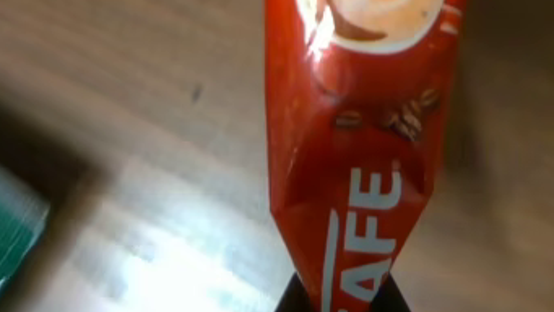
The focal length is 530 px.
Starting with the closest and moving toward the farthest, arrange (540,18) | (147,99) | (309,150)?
(309,150)
(540,18)
(147,99)

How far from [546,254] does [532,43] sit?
0.061m

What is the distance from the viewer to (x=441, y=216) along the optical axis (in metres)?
0.152

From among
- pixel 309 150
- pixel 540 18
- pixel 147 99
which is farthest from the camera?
pixel 147 99

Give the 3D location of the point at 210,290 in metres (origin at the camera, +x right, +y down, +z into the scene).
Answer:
(-0.020, 0.041, 0.170)

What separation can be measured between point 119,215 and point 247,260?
1.68 inches

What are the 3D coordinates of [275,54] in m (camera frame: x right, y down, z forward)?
(0.000, -0.013, 0.065)

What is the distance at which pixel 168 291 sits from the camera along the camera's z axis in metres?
0.173

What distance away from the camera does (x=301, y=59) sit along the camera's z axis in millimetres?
62

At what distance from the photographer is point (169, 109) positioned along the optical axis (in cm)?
16.3

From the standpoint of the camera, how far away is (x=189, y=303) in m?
0.173

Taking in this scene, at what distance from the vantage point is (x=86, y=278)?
178 mm

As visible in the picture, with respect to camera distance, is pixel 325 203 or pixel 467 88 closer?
pixel 325 203

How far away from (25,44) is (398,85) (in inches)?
5.66

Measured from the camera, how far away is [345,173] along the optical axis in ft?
0.216

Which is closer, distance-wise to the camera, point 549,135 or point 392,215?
point 392,215

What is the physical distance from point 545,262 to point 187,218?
0.353 ft

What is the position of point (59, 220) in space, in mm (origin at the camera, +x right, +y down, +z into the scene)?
(-68, 20, 176)

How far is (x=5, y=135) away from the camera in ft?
0.573

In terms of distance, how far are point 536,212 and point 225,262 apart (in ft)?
0.310

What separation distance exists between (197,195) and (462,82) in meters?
0.086

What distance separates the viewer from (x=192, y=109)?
6.35 inches

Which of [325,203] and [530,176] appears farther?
[530,176]
